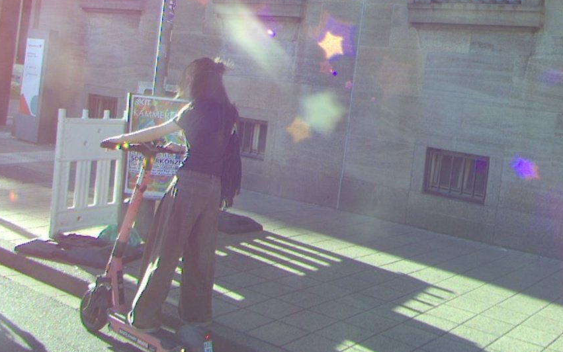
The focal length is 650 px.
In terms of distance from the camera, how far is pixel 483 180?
7.38 metres

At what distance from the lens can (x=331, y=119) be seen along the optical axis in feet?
28.0

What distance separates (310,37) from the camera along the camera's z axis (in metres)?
8.73

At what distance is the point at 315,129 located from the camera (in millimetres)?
8689

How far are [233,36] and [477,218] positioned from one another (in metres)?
4.54

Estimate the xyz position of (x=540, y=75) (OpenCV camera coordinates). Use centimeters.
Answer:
(280, -103, 666)

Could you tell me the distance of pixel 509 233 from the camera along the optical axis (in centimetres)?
692

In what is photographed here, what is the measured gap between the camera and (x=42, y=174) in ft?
31.9

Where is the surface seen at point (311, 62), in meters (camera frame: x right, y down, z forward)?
(0.41, -1.46, 8.74)

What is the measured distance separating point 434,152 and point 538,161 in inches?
52.3

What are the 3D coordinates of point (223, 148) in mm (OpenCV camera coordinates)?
(-335, -165, 4079)

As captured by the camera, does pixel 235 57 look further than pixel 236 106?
Yes

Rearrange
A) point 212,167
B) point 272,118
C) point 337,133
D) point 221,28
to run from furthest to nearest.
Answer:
1. point 221,28
2. point 272,118
3. point 337,133
4. point 212,167

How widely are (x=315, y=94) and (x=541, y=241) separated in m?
3.51

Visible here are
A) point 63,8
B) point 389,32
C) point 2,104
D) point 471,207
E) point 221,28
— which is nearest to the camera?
point 471,207

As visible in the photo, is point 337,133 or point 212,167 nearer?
point 212,167

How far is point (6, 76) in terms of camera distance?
51.7 feet

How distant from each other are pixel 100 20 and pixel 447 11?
22.2ft

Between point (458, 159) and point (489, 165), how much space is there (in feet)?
1.63

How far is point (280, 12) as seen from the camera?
352 inches

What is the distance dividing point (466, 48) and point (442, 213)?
186 centimetres

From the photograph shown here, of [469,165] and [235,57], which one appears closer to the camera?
[469,165]

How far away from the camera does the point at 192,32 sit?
1025cm
